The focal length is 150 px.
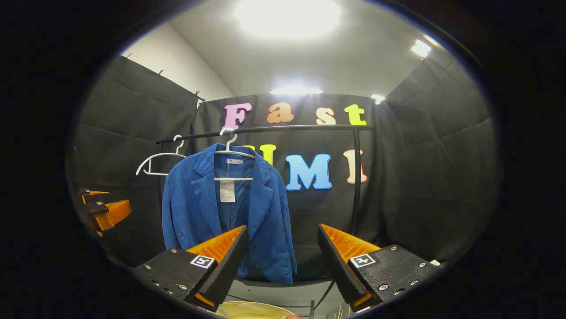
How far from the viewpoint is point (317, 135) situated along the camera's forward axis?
1083mm

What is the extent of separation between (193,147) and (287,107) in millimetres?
915

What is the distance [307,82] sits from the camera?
215.3 centimetres

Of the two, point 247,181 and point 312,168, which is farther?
point 312,168

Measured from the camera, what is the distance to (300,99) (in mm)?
1175

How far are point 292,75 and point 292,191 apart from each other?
2.202 metres

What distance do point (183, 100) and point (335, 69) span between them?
2243mm

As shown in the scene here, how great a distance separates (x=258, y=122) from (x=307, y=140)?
0.447 metres

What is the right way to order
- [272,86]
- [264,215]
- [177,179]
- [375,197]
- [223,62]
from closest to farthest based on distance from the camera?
[177,179] < [264,215] < [375,197] < [223,62] < [272,86]

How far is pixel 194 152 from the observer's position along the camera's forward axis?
1036 millimetres

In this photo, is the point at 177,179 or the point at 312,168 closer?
the point at 177,179

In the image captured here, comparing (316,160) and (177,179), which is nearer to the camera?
(177,179)

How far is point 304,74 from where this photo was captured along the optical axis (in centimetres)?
196.5

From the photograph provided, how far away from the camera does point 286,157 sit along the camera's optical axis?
106.4cm

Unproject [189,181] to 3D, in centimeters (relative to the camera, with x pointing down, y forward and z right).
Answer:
(6.0, 33.8, -27.3)

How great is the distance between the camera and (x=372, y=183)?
3.025 feet

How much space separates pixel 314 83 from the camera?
217.8 centimetres

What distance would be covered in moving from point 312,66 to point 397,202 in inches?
92.69

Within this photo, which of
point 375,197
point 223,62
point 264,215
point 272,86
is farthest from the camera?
point 272,86

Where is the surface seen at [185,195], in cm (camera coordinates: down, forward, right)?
(10.5, 32.7, -28.6)

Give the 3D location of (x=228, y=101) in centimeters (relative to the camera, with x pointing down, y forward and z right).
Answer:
(-68.5, 119.4, -54.7)

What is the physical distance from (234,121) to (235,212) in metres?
0.959

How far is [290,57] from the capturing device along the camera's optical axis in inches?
63.28
